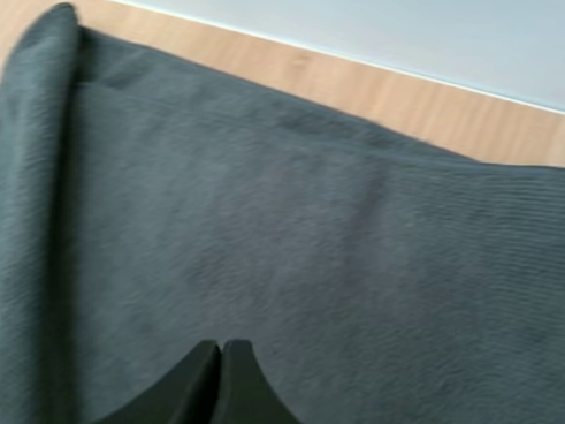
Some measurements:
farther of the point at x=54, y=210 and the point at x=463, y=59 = the point at x=54, y=210
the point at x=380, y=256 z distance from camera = 0.193 meters
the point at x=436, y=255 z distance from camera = 0.187 meters
